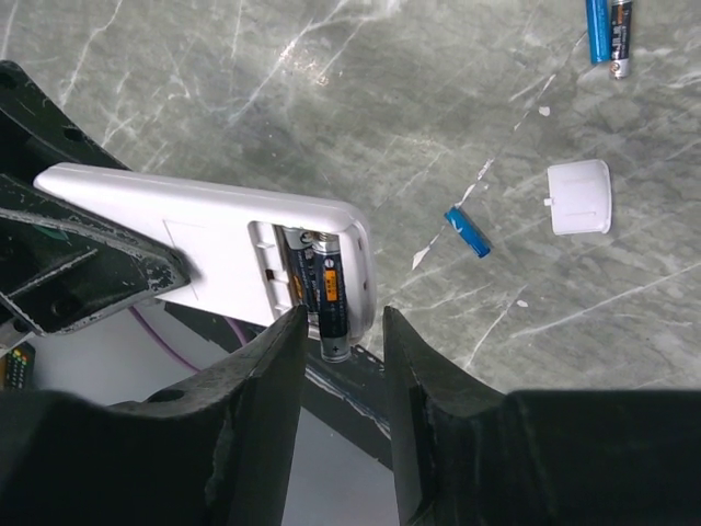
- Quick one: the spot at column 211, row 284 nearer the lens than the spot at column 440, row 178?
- yes
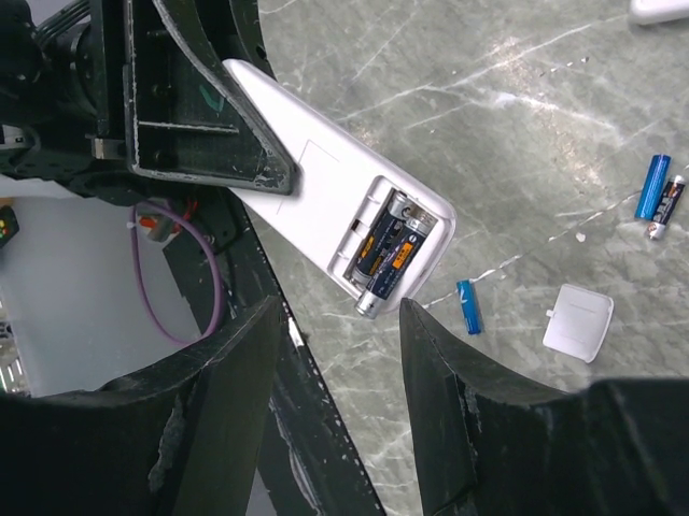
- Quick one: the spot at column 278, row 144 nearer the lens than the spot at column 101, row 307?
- yes
